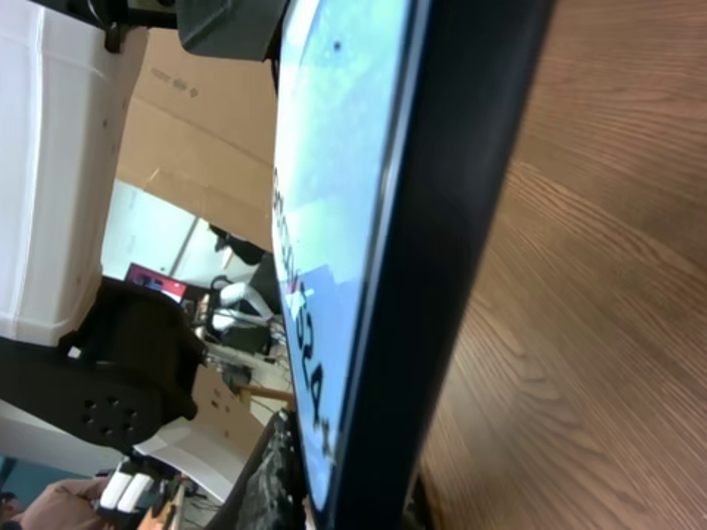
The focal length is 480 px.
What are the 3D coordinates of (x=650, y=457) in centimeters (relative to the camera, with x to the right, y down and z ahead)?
(22.1, 14.4, 36.7)

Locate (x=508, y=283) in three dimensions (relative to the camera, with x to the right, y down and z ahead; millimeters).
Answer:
(188, 22, 592)

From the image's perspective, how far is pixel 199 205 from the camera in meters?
0.917

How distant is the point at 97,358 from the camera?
274 mm

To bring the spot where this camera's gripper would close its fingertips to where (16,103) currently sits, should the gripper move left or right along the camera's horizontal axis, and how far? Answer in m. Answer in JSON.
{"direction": "left", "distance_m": 0.142}

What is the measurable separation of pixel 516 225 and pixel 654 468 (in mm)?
332

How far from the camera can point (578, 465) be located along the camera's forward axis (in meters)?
0.414

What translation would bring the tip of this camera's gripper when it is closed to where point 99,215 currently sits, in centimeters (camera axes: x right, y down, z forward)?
(-12.9, -6.1, 14.9)

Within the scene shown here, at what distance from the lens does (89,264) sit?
0.257 meters

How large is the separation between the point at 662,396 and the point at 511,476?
0.527ft

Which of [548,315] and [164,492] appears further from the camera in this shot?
[164,492]

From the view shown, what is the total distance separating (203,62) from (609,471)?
80.8 centimetres

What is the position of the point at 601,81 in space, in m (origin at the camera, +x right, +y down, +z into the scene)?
(0.303, -0.224, 0.597)

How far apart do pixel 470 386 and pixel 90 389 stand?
428 mm

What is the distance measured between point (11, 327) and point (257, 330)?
11.243 ft

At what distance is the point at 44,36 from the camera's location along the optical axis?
7.40 inches

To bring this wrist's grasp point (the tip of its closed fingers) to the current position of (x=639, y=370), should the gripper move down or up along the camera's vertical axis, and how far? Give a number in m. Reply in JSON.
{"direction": "down", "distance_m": 0.052}

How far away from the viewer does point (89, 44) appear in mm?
192

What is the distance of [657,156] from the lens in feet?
1.564

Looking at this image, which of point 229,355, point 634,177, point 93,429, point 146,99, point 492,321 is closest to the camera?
point 93,429

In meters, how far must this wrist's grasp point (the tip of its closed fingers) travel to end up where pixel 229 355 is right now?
3.658

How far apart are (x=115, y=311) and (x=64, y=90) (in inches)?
5.66

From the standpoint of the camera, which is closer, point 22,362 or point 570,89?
point 22,362

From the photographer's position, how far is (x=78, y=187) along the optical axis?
22.4 centimetres

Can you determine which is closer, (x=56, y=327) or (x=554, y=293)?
(x=56, y=327)

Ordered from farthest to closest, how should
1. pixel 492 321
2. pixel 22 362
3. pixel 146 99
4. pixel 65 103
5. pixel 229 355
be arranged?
pixel 229 355
pixel 146 99
pixel 492 321
pixel 22 362
pixel 65 103

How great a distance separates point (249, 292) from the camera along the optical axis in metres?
3.544
